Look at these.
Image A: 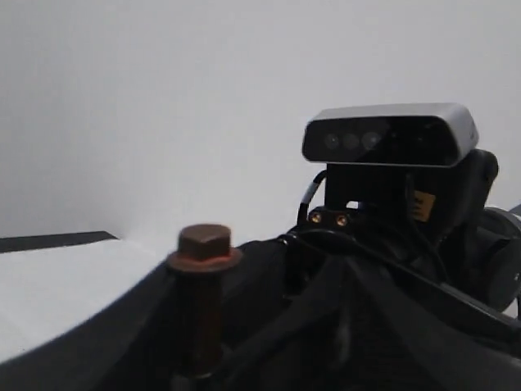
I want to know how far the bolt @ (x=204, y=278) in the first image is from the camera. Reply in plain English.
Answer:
It's about 10.9 centimetres away.
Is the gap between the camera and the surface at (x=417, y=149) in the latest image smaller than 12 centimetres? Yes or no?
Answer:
no
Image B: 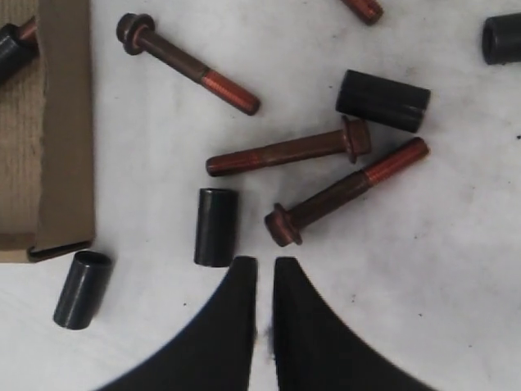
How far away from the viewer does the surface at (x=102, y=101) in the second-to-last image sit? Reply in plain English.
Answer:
The surface at (x=102, y=101) in the second-to-last image sits about 82.6 centimetres away.
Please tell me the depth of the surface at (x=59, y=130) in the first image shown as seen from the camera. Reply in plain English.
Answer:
Depth: 87.2 centimetres.
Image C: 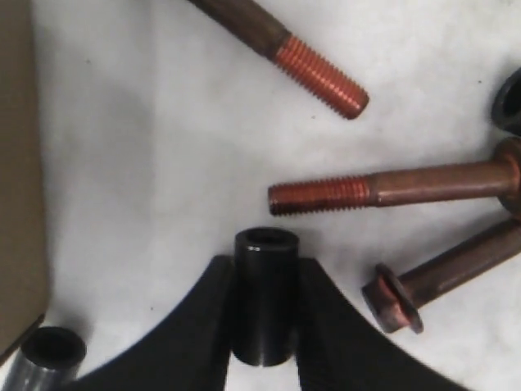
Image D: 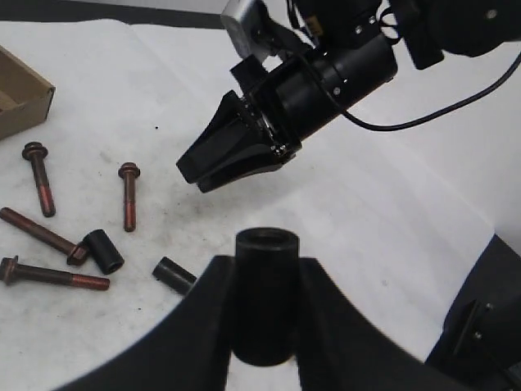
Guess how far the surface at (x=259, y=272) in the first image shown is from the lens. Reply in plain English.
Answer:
That's 15.3 centimetres.
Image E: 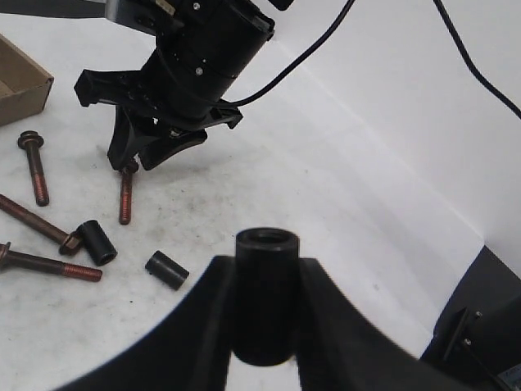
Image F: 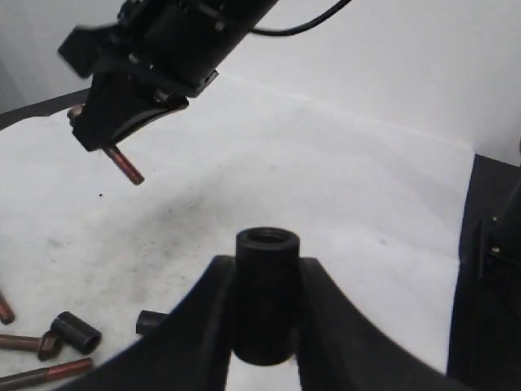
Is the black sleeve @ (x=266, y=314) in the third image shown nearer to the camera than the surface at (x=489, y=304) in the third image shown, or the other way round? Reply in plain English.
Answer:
Pretty sure it's the black sleeve @ (x=266, y=314) in the third image shown.
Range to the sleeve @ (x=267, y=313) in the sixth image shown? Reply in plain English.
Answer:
It's 10.6 centimetres away.
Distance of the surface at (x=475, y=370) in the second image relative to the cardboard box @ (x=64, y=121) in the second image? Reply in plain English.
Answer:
I get 20.7 centimetres.
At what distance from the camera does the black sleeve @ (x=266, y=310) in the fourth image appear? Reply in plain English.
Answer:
It's 10.5 centimetres away.
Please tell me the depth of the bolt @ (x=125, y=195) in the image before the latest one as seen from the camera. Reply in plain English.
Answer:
Around 36.5 centimetres.
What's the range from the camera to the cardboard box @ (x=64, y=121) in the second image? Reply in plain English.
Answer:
18.5 centimetres, roughly.
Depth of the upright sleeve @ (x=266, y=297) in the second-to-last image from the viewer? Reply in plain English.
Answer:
It's 10.5 centimetres away.
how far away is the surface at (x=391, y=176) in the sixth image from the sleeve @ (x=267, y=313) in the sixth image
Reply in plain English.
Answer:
That's roughly 49.8 centimetres.
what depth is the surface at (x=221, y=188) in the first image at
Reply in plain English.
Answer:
Approximately 77.8 centimetres.
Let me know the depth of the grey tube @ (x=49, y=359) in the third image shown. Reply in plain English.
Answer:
11.7 centimetres from the camera.
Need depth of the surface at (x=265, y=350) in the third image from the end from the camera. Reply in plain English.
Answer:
Estimated at 10.7 centimetres.
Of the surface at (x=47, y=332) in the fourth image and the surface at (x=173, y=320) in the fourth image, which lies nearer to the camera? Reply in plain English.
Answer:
The surface at (x=173, y=320) in the fourth image, it seems.
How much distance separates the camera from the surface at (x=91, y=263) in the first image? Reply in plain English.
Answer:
Approximately 67.0 centimetres.
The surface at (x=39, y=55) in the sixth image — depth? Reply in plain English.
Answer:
Its depth is about 108.9 centimetres.
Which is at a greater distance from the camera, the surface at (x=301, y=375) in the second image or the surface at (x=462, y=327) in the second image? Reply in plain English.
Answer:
The surface at (x=462, y=327) in the second image sits farther back.
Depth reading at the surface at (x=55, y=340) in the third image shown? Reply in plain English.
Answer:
It's about 12.3 centimetres away.
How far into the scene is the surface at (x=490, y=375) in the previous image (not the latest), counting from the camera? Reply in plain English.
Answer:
It's 41.8 centimetres away.
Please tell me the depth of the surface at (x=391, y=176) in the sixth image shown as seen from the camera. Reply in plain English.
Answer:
I'd estimate 56.6 centimetres.
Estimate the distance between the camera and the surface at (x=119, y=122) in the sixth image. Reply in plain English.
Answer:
It's roughly 27.9 centimetres from the lens.
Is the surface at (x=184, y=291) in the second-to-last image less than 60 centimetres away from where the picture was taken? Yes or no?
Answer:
yes
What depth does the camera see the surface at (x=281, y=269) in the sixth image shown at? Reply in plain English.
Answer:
The surface at (x=281, y=269) in the sixth image shown sits about 10.4 centimetres away.
